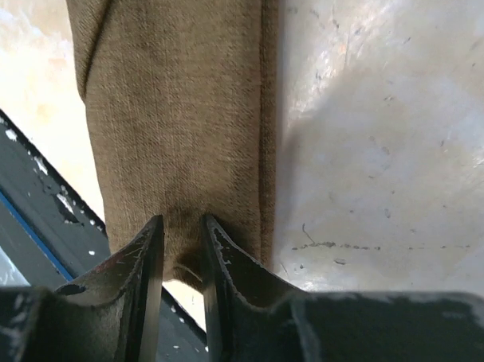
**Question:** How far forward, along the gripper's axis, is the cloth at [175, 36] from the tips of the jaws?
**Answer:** 5 cm

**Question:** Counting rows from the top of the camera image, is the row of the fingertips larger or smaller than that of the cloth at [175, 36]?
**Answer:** larger

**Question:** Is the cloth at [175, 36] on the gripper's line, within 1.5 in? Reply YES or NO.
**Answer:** NO

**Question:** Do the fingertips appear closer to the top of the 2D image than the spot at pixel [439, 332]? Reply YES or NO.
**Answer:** YES

